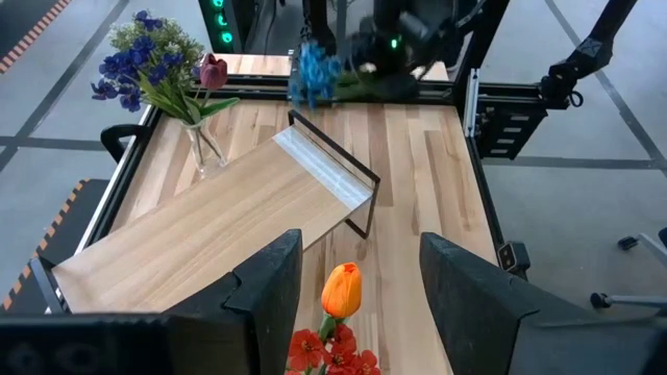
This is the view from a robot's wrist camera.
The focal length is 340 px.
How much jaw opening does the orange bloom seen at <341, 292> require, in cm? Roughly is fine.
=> around 3cm
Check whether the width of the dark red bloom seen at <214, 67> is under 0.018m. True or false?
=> false
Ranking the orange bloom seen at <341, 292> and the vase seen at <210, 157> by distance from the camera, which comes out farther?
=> the vase
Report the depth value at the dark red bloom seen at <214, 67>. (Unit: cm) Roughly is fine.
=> around 43cm
